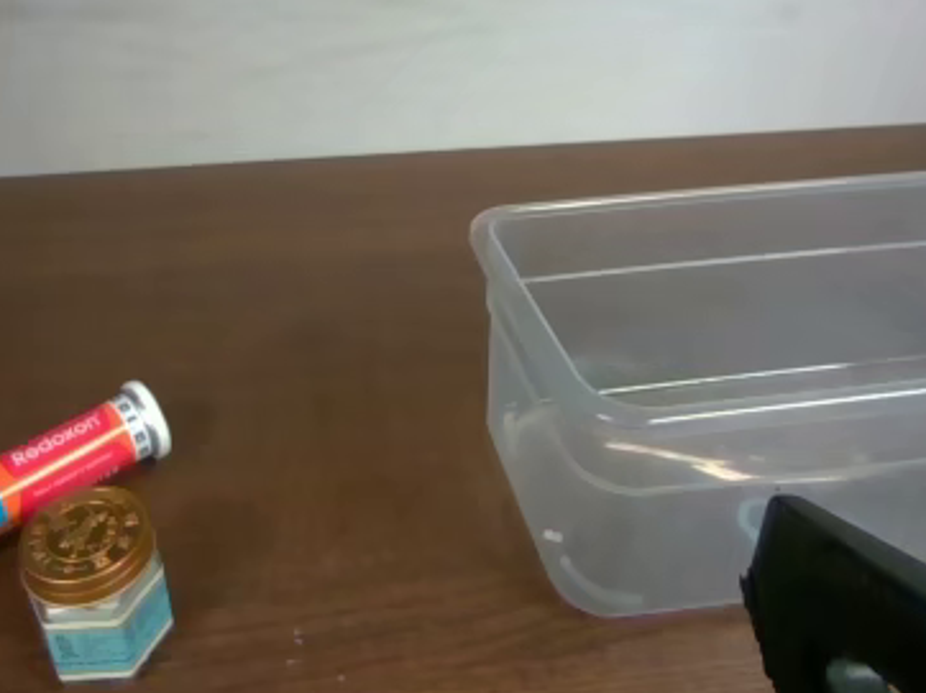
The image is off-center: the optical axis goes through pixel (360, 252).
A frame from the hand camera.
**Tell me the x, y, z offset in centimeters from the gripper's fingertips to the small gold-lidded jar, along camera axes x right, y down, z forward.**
(-7.8, 5.9, 14.7)

